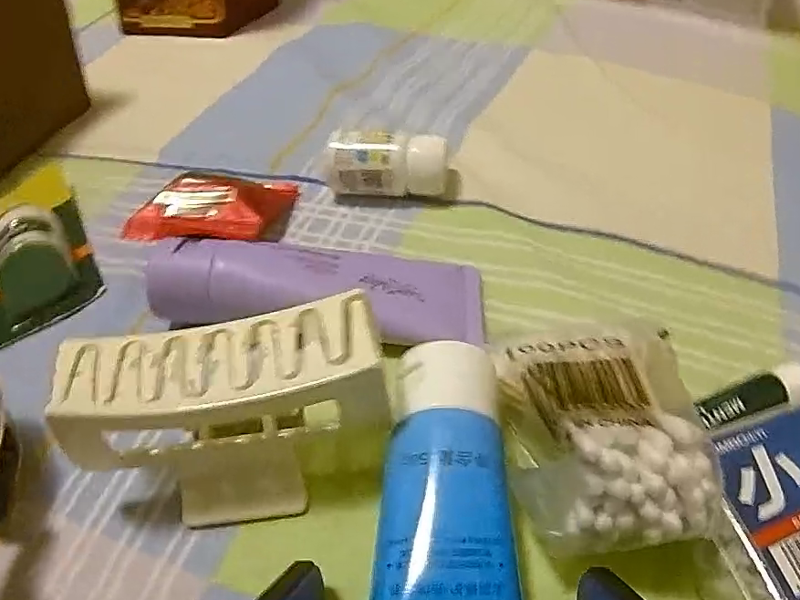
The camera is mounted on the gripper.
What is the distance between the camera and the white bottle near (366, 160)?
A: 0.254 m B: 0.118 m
A: 0.254 m
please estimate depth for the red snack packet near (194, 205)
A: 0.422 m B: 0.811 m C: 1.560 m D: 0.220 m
D: 0.220 m
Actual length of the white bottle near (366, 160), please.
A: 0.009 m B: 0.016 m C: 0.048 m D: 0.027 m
C: 0.048 m
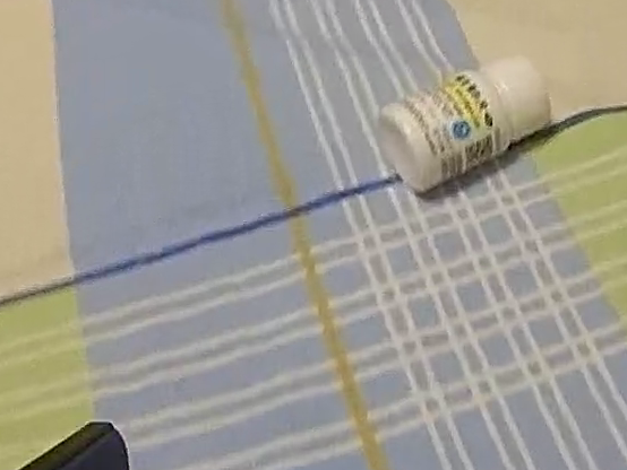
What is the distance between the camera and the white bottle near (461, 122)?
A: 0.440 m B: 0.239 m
B: 0.239 m
